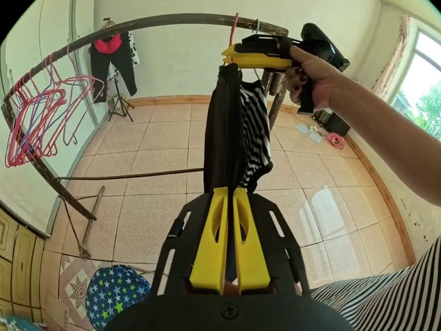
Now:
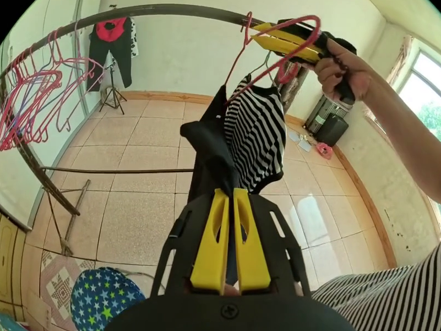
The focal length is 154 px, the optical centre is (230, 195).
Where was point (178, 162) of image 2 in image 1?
[188, 162]
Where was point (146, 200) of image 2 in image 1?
[158, 201]
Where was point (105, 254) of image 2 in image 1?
[121, 254]
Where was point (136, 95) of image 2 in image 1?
[143, 102]
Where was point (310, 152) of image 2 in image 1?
[321, 144]
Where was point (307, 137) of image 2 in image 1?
[317, 128]
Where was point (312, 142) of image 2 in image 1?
[323, 133]
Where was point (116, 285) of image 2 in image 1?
[128, 281]
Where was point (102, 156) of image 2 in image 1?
[114, 162]
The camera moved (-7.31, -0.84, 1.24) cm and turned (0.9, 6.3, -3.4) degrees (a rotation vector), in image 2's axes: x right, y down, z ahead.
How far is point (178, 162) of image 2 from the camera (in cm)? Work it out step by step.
In image 1: (188, 162)
Lens distortion: small
Corrected for the turn = (188, 162) rotated by (-0.9, -6.3, 3.4) degrees = (171, 160)
Shift in x = 171 - 178 = -7 px, too small to triangulate
Depth by eye ≈ 185.1 cm
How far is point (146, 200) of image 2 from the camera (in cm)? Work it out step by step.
In image 1: (158, 201)
Lens distortion: too large to triangulate
Depth by eye ≈ 146.1 cm
